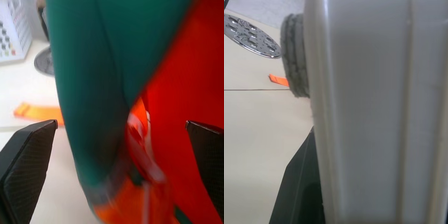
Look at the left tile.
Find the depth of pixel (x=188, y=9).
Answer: 7.4 centimeters
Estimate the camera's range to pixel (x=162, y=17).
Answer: 5.8 centimeters
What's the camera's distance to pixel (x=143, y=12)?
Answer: 5.6 centimeters
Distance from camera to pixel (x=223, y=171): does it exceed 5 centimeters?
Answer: yep
